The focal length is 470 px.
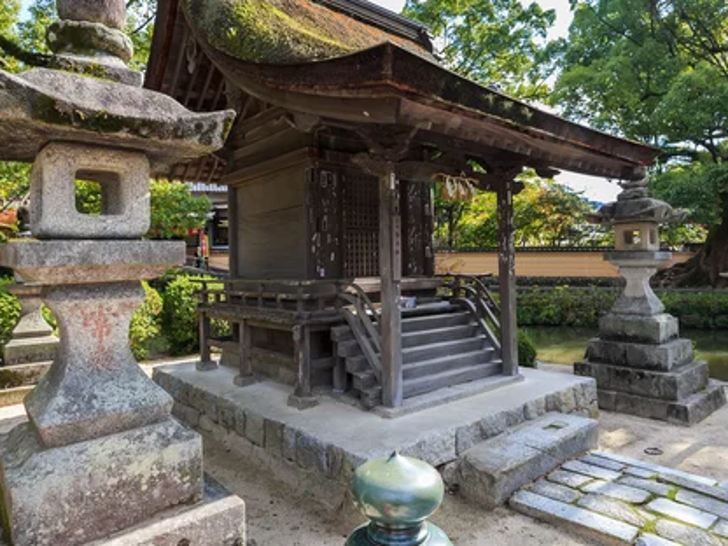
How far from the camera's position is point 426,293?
24.2 ft

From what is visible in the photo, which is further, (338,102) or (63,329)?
(338,102)

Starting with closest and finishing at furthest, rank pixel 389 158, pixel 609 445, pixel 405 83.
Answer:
pixel 405 83 → pixel 389 158 → pixel 609 445

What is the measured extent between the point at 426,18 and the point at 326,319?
41.6ft

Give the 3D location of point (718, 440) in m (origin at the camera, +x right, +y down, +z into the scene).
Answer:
(4.23, 1.98, 5.79)

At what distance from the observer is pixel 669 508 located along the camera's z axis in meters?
3.87

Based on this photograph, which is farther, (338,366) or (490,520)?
(338,366)

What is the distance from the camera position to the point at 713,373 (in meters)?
10.3

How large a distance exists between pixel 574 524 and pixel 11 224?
1282 centimetres

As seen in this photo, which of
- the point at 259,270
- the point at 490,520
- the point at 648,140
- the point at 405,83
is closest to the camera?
the point at 405,83

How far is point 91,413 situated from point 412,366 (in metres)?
3.91

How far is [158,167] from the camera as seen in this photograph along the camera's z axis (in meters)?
2.81

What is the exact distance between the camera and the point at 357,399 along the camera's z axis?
5361 millimetres

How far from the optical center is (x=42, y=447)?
2150 mm

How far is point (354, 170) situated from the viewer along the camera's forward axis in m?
6.37

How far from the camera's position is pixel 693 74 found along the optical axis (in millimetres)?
13345

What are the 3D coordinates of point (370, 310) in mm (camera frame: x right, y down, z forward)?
(70, 445, 5714)

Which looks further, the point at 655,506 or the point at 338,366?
the point at 338,366

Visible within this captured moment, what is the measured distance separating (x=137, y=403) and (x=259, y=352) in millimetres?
4261

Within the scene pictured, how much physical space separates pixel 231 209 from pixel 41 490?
6001 millimetres

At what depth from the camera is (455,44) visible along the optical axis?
14683mm

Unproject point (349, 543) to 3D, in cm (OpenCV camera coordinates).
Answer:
(-6, 100, 179)

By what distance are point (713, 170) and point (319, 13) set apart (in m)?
12.7
